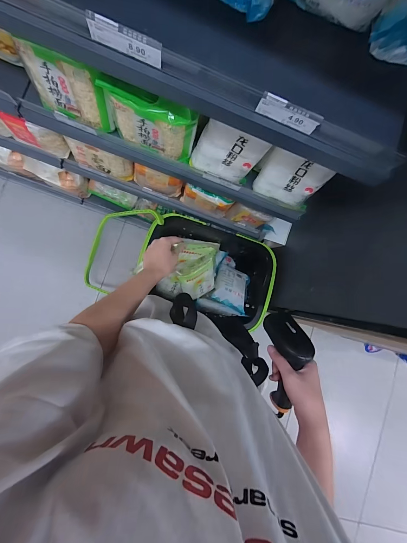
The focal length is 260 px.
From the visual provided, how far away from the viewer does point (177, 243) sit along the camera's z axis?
2.058 ft

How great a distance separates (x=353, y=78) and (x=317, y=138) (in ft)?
0.604

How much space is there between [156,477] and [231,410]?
123 millimetres

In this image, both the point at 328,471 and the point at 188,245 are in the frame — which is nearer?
the point at 328,471

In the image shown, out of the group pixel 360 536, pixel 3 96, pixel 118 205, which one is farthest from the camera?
pixel 360 536

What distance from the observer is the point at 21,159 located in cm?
104.3

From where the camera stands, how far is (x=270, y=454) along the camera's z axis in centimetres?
28.0

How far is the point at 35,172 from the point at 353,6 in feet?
3.700

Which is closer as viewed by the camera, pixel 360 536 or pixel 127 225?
pixel 127 225

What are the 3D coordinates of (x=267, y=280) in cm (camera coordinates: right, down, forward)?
(26.9, 3.6, 109.6)

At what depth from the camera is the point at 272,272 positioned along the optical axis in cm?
110.8

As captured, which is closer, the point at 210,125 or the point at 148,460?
the point at 148,460

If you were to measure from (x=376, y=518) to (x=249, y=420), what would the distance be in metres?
2.132

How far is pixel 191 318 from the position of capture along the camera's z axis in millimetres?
457

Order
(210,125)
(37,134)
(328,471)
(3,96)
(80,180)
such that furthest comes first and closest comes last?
1. (80,180)
2. (37,134)
3. (3,96)
4. (210,125)
5. (328,471)

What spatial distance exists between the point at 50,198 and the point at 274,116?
51.81 inches

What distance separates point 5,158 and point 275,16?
1135mm

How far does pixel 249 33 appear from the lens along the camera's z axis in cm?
47.8

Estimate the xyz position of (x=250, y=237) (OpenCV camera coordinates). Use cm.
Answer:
(19.7, -14.1, 109.3)

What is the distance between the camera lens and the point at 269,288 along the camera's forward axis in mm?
1096

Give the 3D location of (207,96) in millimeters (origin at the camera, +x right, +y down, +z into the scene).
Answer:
(6, -287, 427)

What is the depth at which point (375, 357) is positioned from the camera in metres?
1.638

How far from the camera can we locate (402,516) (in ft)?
5.417
